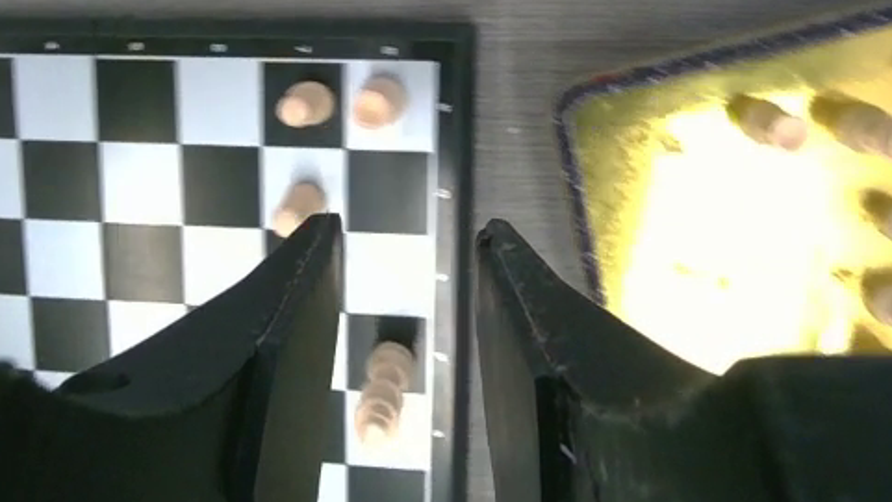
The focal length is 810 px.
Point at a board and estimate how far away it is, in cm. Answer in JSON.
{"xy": [108, 139], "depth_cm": 30.4}
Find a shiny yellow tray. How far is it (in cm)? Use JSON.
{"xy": [731, 238], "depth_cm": 29.7}
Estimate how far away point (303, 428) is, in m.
0.097
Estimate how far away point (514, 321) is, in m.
0.093
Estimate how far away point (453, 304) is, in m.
0.301
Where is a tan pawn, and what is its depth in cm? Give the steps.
Pixel: (381, 97)
Edge pixels: (358, 124), (400, 82)
Size in the image = √((400 − 358)² + (124 − 82)²) = 59 px
Real size ≈ 2.1 cm
Depth = focal length × real size / size in the image = 810 × 2.1 / 59 = 28.8 cm
